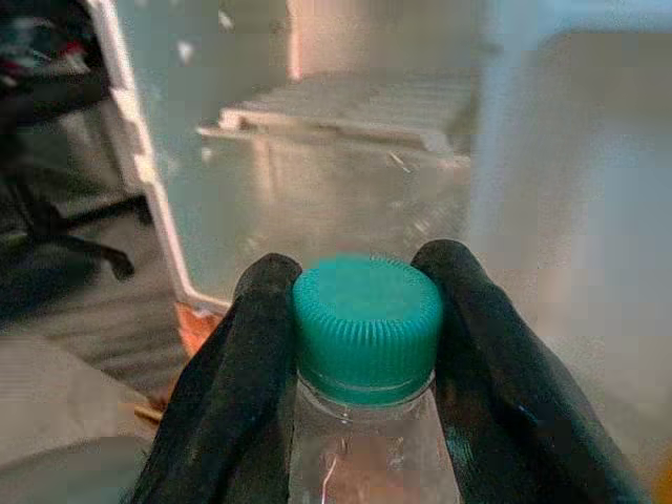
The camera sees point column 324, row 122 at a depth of 429 millimeters.
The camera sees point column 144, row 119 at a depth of 489 millimeters.
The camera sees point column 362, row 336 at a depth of 71 millimeters.
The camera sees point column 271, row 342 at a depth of 66 millimeters.
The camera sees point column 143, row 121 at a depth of 494 millimeters.
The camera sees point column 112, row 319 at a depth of 952 millimeters.
